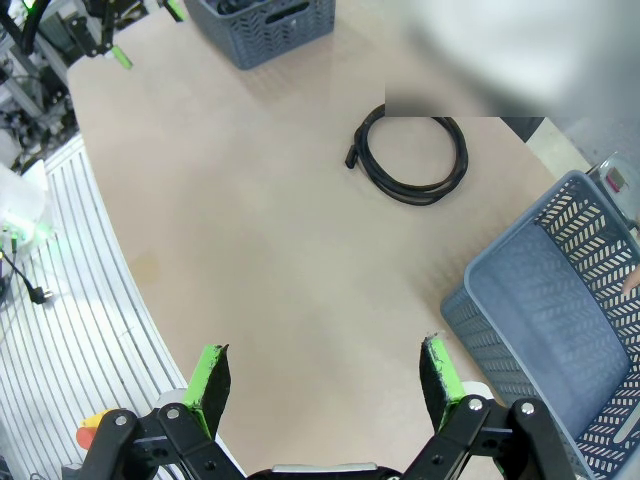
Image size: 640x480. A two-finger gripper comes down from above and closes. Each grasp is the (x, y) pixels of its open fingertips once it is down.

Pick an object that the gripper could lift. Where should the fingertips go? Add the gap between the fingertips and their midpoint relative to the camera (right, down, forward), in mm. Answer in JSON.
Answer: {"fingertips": [[347, 132], [377, 141]], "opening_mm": 45, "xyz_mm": [60, -159, 503]}

